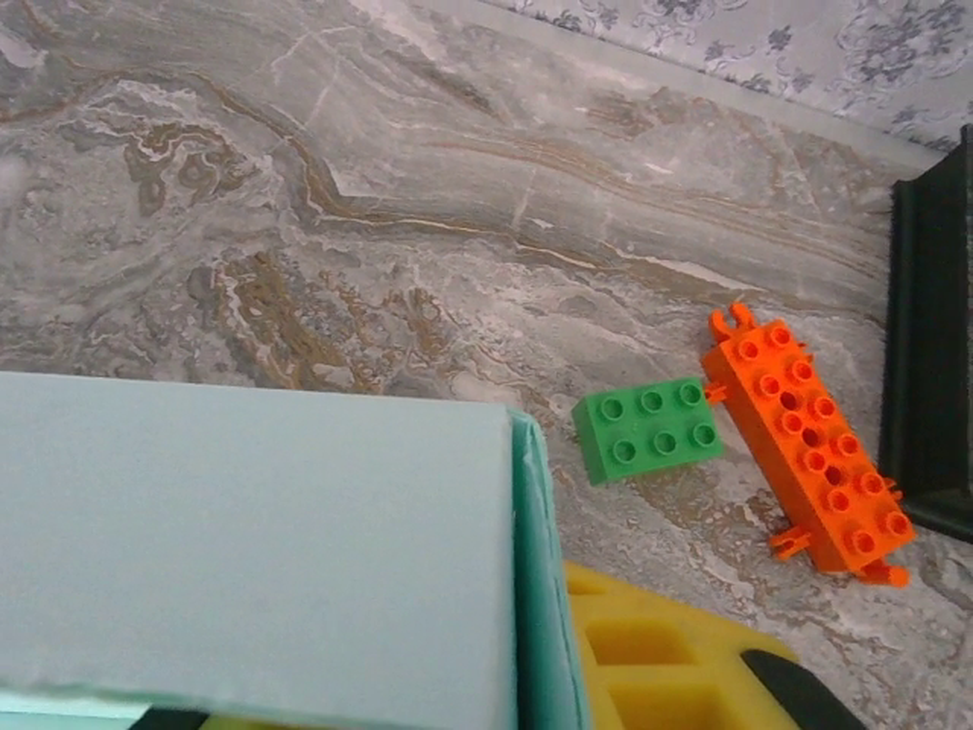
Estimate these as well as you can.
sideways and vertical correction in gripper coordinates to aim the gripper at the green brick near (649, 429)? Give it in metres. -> 0.059 metres to the right; 0.044 metres down
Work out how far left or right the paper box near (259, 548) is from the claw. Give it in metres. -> 0.028 metres to the left
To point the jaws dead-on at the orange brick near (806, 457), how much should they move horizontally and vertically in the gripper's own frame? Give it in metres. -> 0.118 metres to the right; 0.053 metres down
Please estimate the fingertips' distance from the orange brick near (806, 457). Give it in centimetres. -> ~17.4 centimetres
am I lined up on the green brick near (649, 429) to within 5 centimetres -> no
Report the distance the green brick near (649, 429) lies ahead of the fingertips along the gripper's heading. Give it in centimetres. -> ~12.0 centimetres
